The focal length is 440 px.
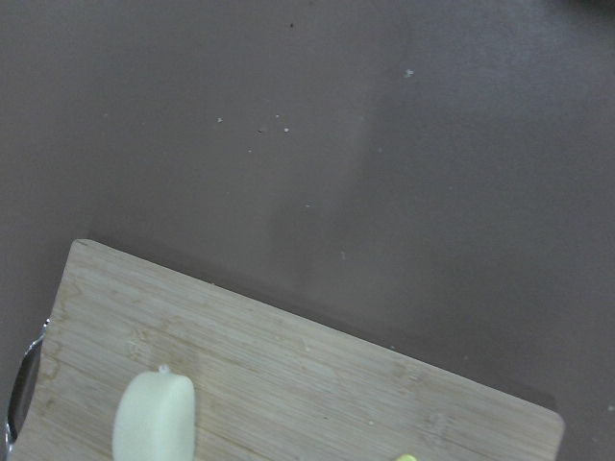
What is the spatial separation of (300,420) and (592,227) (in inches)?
8.26

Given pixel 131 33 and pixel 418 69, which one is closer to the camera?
pixel 418 69

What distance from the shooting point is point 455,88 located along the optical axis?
28.5cm

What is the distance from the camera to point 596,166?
26.3 centimetres

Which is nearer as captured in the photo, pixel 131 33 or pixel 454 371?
pixel 454 371

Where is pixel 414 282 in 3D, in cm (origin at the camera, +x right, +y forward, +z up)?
(6.7, 28.1, -3.4)

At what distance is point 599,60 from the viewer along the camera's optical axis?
0.874ft

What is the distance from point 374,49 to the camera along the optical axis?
29.9cm

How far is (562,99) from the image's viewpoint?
10.61 inches

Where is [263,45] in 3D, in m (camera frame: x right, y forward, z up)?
(-0.032, 0.318, 0.131)

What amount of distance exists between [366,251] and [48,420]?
255mm

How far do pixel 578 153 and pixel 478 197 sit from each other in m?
0.06

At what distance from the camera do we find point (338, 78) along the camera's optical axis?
30.3 centimetres

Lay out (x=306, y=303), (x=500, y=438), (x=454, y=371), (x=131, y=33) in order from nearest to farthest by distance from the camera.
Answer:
(x=500, y=438) → (x=454, y=371) → (x=306, y=303) → (x=131, y=33)

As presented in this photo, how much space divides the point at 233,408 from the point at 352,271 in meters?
0.12

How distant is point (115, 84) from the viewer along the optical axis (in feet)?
1.13

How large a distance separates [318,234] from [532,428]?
168 millimetres

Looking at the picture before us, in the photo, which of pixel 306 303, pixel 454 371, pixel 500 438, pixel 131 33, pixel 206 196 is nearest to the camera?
pixel 500 438

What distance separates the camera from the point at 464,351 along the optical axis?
0.27 metres

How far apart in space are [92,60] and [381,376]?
32.0cm

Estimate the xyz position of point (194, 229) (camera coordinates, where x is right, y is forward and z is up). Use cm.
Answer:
(-8.2, 32.0, 0.0)

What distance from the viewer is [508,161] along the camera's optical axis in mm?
274

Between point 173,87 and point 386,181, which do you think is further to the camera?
point 173,87
